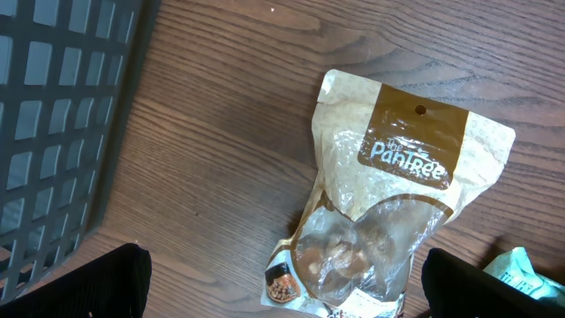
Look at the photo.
Work out how far the surface at column 266, row 105 is from the camera's viewpoint.
Answer: ~27.0 centimetres
Work out how far the surface at column 447, row 109 is from the camera's viewpoint.
Answer: ~21.5 centimetres
Work out how far the surface at column 27, row 56 is from the camera's viewpoint.
Answer: ~15.6 centimetres
Work out how far the surface at column 84, row 157 is from the camera's viewpoint.
Answer: ~24.2 centimetres
Work out how far the surface at column 69, row 177 is from the camera's viewpoint.
Answer: ~23.3 centimetres
Work out how far the surface at column 524, row 107 is from the camera's viewpoint.
Answer: ~22.8 centimetres
